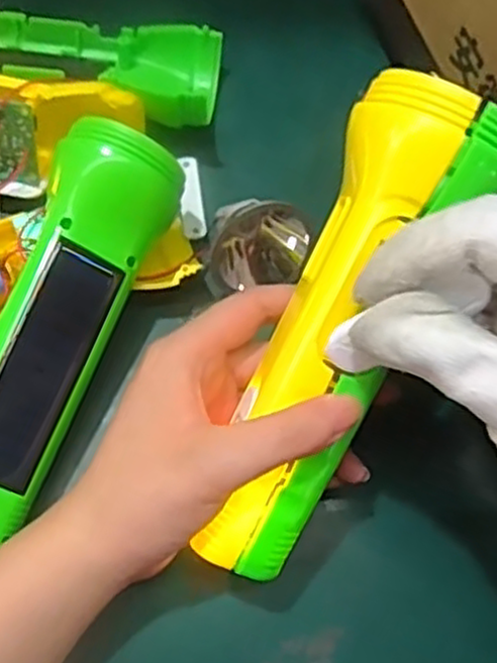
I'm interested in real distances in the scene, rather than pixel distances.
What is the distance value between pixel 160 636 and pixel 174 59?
24.9 cm

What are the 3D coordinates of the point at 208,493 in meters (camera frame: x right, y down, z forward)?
(-0.012, 0.050, 0.222)

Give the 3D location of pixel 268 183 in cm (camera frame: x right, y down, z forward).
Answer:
(0.8, -6.5, 34.5)

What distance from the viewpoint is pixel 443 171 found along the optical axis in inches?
8.84

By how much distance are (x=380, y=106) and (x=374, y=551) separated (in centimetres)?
16.6

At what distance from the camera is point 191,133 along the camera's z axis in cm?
34.3

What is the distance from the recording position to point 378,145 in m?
0.24

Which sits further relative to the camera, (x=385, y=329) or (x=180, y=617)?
(x=180, y=617)

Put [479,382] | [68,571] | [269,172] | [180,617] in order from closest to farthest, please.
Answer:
[479,382]
[68,571]
[180,617]
[269,172]

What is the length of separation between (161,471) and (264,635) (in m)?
0.10

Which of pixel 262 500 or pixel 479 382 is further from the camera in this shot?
pixel 262 500

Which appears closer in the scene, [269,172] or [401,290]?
[401,290]

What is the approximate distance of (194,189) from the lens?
33.0cm

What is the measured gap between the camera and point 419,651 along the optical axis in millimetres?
285

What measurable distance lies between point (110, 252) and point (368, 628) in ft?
0.59

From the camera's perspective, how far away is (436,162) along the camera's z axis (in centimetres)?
22.5

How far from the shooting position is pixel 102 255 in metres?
0.28

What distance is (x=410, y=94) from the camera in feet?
0.77

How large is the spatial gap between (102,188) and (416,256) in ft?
0.44

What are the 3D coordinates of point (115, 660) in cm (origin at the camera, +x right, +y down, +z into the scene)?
(-5.2, 12.9, 27.2)

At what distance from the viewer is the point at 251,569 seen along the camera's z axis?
0.24 m

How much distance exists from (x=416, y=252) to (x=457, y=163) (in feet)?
0.12

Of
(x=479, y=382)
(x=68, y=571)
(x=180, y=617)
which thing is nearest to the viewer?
(x=479, y=382)
